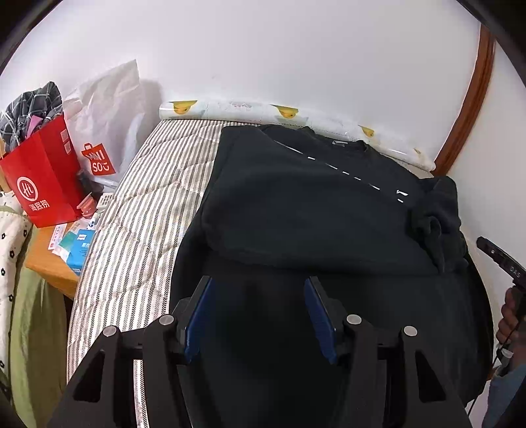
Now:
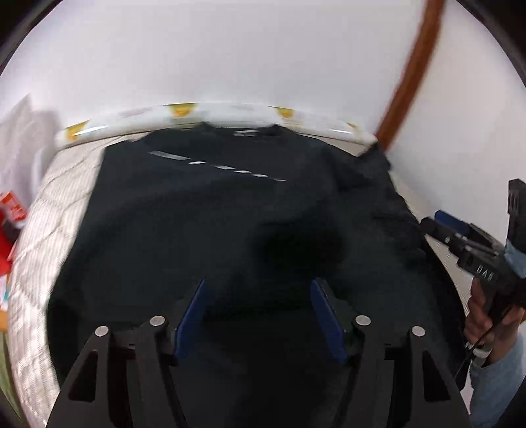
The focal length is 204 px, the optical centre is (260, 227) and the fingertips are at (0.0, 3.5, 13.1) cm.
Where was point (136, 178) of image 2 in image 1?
[265, 158]
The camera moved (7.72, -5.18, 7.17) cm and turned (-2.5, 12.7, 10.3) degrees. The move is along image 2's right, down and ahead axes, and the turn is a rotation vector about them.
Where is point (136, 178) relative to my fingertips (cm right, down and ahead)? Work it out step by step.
Same point in image 1: (265, 158)
Lens distortion: too large to triangulate
Depth by eye ≈ 22.2 cm
Right of the camera ≈ -16.0 cm
Down from the camera ≈ -6.2 cm
Offset = (right, down, depth) - fingertips = (-16.0, -6.2, 22.2) - (0.0, 3.5, 13.1) = (-16.0, -9.7, 9.1) cm
Would closing now pinch that exact spot? no
